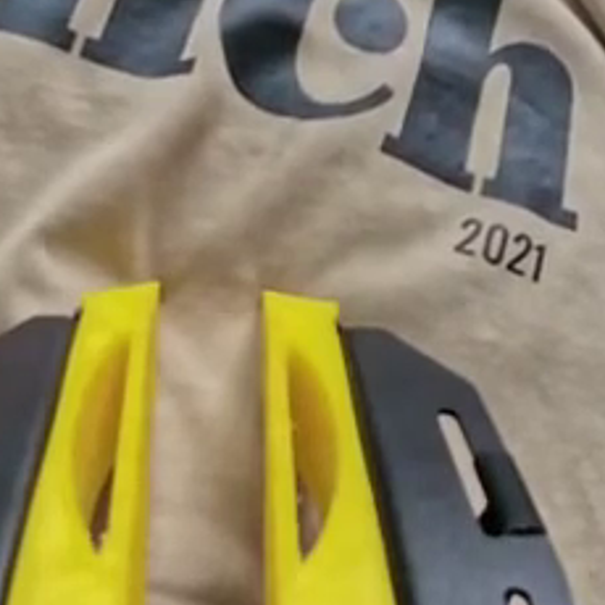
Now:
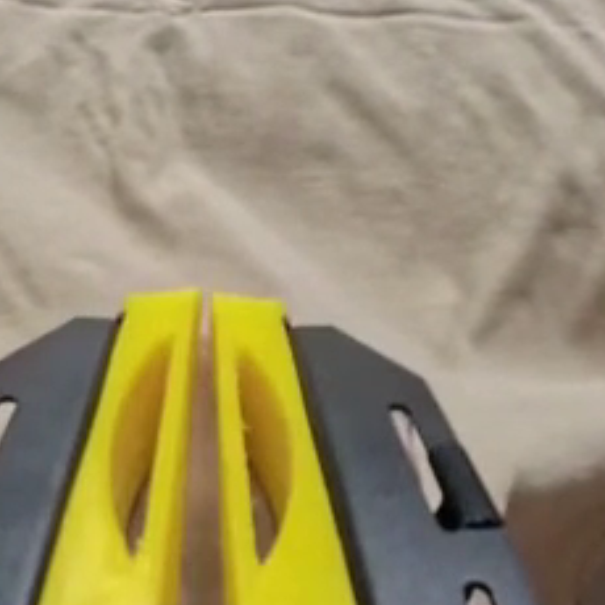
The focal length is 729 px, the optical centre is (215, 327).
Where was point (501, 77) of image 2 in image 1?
out of view
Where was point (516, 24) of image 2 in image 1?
out of view
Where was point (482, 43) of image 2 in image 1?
out of view
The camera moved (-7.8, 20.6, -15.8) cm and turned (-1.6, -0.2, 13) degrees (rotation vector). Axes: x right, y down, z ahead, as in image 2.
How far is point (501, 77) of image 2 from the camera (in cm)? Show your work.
In image 1: out of view, so can't triangulate
Depth ≈ 28.0 cm
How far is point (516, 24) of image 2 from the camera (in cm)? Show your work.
In image 1: out of view, so can't triangulate
Depth ≈ 29.2 cm
